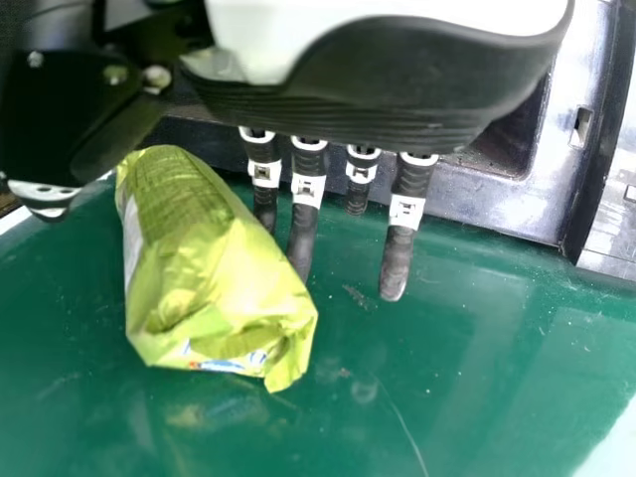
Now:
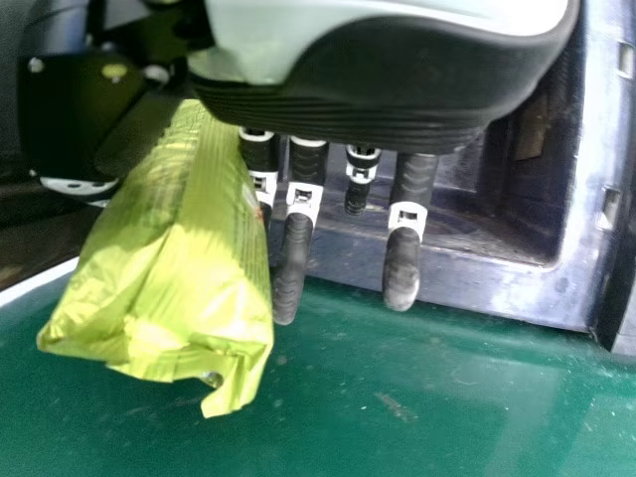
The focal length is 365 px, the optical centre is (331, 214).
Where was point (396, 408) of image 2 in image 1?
[359, 299]
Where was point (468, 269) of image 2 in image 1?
[440, 178]
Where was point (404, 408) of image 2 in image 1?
[367, 299]
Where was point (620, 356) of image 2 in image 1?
[585, 271]
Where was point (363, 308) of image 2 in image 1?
[341, 213]
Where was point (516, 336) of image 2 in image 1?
[486, 244]
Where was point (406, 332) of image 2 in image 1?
[380, 235]
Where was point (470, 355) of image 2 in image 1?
[438, 257]
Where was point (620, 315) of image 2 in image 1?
[586, 231]
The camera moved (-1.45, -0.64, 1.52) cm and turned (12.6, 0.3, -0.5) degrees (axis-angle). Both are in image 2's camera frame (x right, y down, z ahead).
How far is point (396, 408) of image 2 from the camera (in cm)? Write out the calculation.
Match in image 1: (359, 299)
Lens distortion: too large to triangulate
Depth ~ 13.0 cm
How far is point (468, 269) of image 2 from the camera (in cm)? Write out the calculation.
Match in image 1: (440, 178)
Lens distortion: too large to triangulate
Depth ~ 20.9 cm
